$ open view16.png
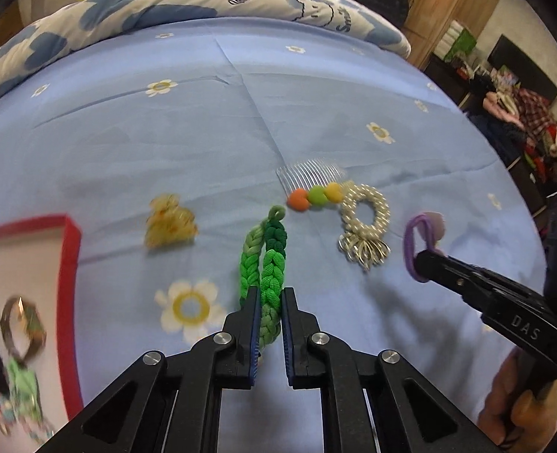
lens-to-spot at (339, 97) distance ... 33.2 cm
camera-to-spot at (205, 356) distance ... 6.5 cm
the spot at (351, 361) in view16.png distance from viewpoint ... 6.4 cm
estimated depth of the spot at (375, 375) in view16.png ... 6.2 cm
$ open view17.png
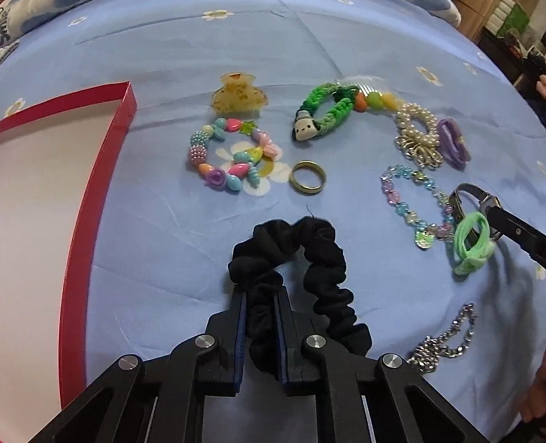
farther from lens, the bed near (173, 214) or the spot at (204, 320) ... the bed near (173, 214)
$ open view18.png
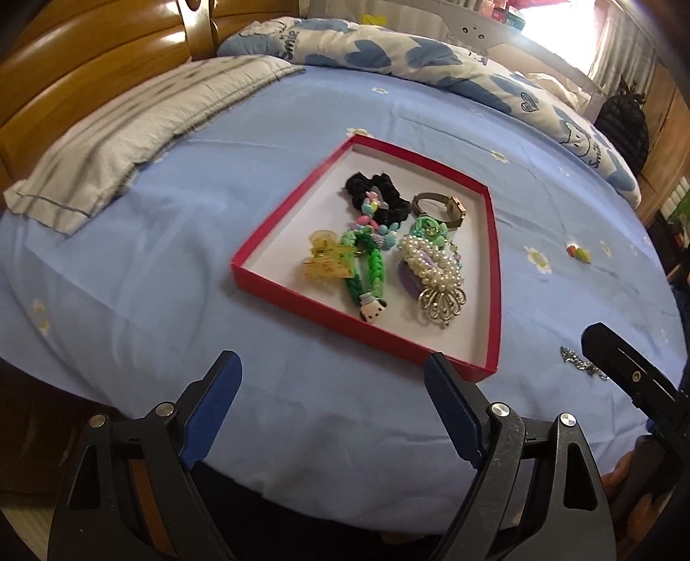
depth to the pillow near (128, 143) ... 26.7 cm
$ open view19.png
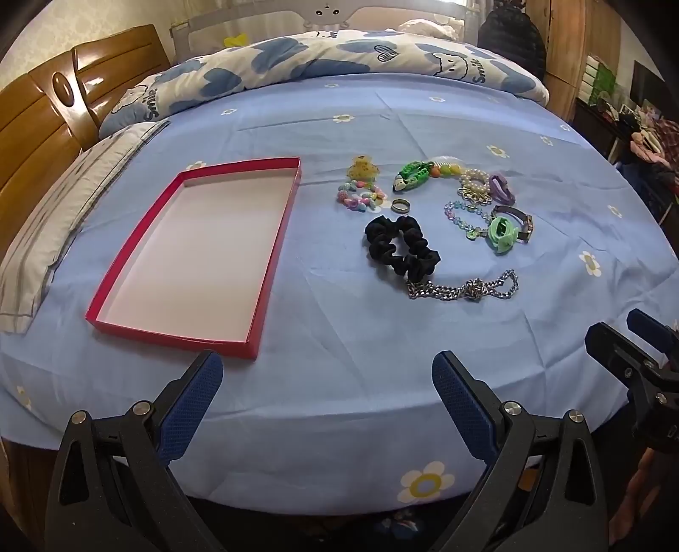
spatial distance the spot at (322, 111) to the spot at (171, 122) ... 53.3 cm
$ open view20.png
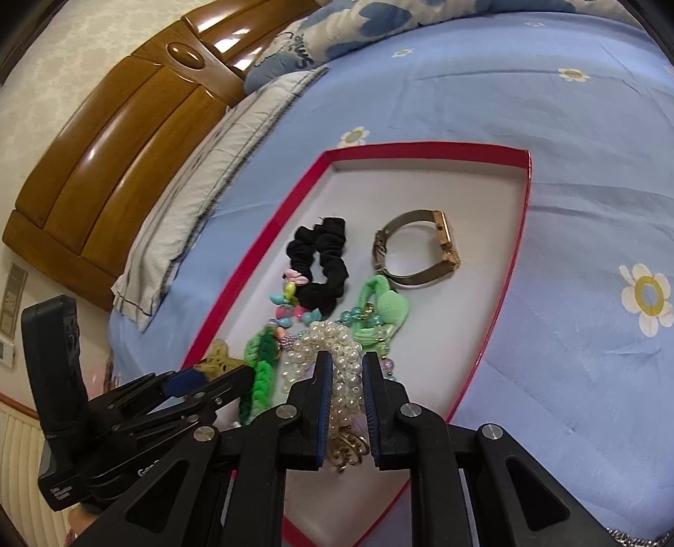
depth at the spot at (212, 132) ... 70.2 cm
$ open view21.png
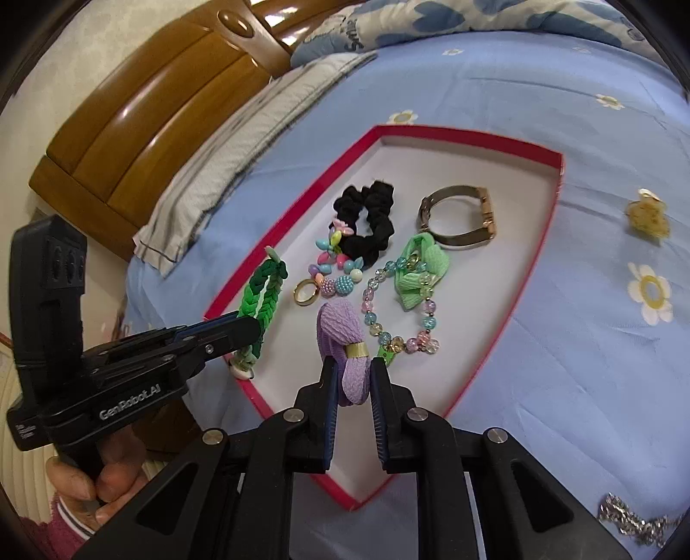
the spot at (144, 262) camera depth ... 46.8 cm
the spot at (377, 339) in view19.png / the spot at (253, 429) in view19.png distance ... 11.8 cm
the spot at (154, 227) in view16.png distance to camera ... 14.9 cm
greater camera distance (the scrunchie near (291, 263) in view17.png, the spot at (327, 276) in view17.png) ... the scrunchie near (291, 263) in view17.png
